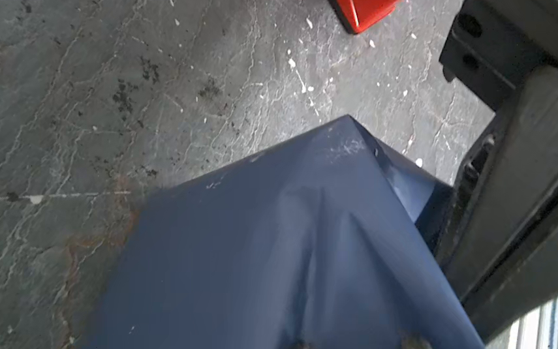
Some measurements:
(1) Which is nearer to the camera, would you say: the spot at 279,119 or the spot at 384,314?
Solution: The nearer one is the spot at 384,314.
(2) Please tell me the depth of the spot at 363,265 as seen from the camera. Round it.
Solution: Around 10cm.
(3) Are the camera and the spot at 424,79 separated by more than 20cm?
Solution: Yes
